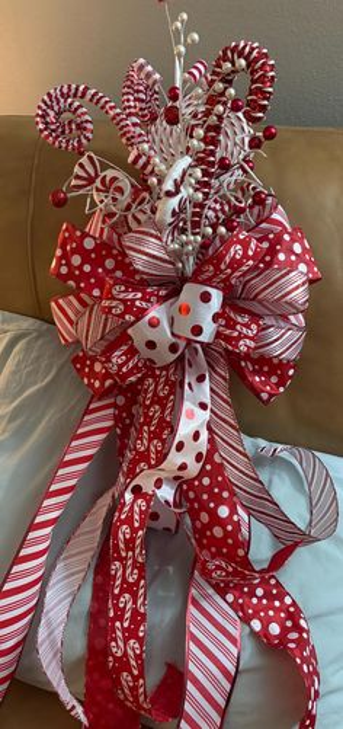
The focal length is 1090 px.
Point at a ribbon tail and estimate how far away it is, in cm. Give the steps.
Position in the image: (64, 600)
Opposite edges: (64, 704), (114, 486)
Apparent size = √((114 - 64)² + (704 - 486)²) = 224 px
Real size ≈ 28.3 cm
Distance = focal length · real size / apparent size = 1090 · 28.3 / 224 = 137.7 cm
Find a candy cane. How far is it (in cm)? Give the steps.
Position in the image: (80, 118)
Opposite edges: (37, 111), (146, 134)
Apparent size = √((146 - 37)² + (134 - 111)²) = 111 px
Real size ≈ 14.0 cm
Distance = focal length · real size / apparent size = 1090 · 14.0 / 111 = 137.5 cm
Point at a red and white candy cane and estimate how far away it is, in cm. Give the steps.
Position in the image: (224, 102)
Opposite edges: (192, 232), (253, 44)
Apparent size = √((253 - 192)² + (232 - 44)²) = 198 px
Real size ≈ 23.3 cm
Distance = focal length · real size / apparent size = 1090 · 23.3 / 198 = 128.3 cm
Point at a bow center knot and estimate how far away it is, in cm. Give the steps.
Position in the image: (196, 313)
Opposite edges: (188, 339), (205, 285)
Apparent size = √((205 - 188)² + (339 - 285)²) = 57 px
Real size ≈ 6.8 cm
Distance = focal length · real size / apparent size = 1090 · 6.8 / 57 = 130.0 cm
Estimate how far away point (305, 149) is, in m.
1.516
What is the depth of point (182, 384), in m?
1.365
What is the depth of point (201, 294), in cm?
130.7
